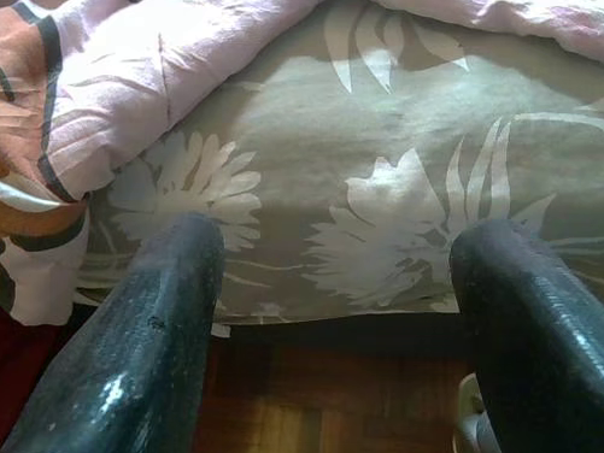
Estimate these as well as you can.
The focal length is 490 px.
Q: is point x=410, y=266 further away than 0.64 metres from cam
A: nope
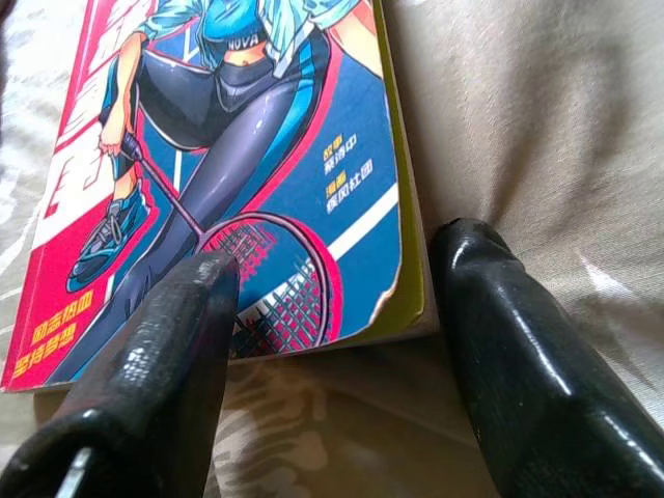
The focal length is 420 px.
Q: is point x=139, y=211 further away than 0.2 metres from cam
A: nope
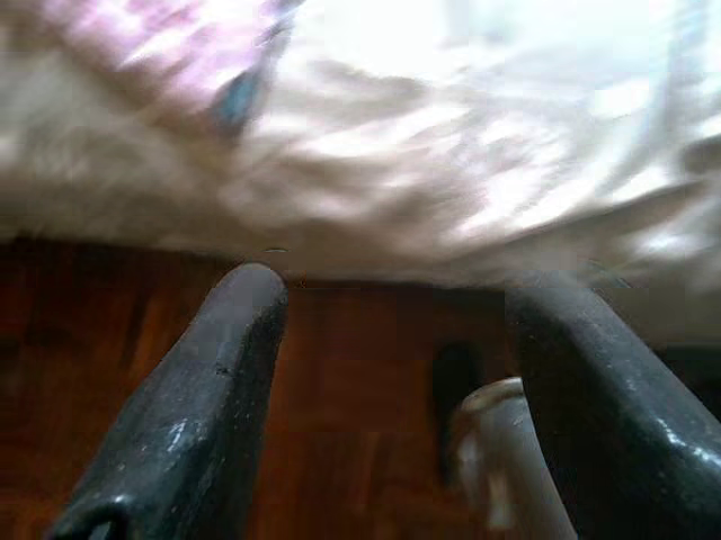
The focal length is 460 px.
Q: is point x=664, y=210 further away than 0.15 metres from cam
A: yep
